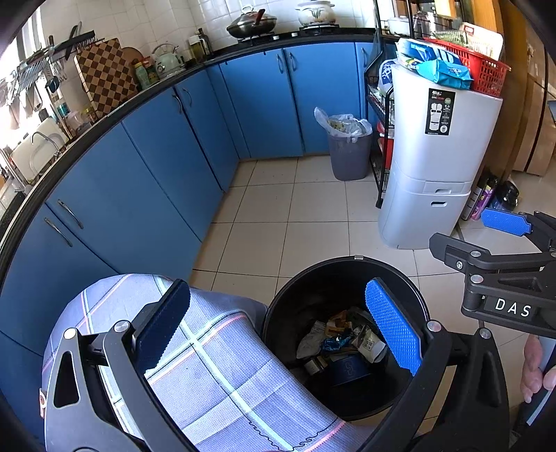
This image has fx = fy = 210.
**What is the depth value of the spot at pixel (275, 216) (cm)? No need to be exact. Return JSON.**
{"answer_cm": 111}

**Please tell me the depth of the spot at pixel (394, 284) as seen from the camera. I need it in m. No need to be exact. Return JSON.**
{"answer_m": 0.26}

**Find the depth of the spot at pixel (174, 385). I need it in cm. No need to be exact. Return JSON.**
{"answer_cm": 15}

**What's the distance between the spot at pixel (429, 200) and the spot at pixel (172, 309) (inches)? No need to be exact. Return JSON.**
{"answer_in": 31}

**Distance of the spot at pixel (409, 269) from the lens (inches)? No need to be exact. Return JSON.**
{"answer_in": 30}

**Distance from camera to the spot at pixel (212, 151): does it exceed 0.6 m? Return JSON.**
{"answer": true}

